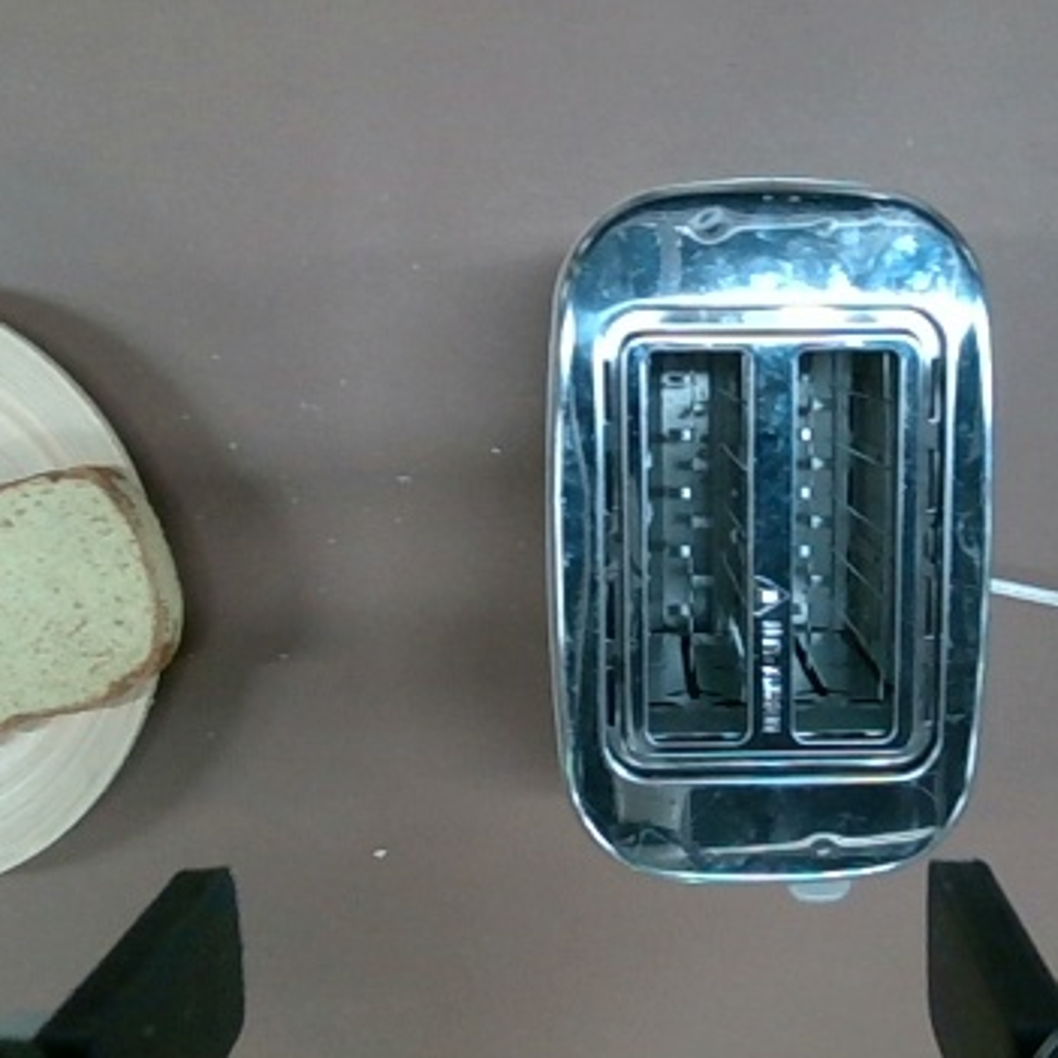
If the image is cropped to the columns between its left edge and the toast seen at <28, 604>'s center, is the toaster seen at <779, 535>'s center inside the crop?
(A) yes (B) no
B
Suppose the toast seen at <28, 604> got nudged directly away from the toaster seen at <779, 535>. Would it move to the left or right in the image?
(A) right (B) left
B
